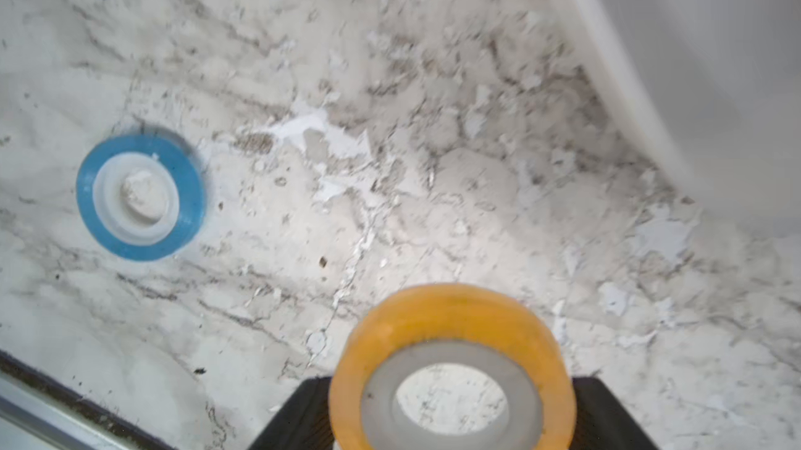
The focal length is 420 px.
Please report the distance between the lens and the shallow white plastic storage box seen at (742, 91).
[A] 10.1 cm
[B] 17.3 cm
[B] 17.3 cm
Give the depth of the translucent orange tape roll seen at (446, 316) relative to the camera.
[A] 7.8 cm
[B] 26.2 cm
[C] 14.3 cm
[A] 7.8 cm
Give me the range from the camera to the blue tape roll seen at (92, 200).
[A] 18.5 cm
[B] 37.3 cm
[A] 18.5 cm
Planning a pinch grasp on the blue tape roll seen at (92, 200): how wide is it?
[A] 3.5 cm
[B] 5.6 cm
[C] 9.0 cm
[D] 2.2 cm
[B] 5.6 cm
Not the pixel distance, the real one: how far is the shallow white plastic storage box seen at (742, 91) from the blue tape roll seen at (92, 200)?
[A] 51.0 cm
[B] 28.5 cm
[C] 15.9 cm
[B] 28.5 cm
